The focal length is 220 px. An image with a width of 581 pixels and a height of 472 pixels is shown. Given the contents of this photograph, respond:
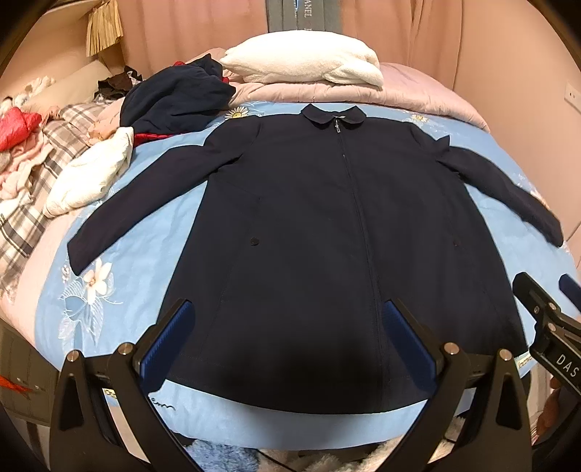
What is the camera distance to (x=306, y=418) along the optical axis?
163 mm

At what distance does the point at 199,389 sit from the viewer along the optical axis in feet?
0.595

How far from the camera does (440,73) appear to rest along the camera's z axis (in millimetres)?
888
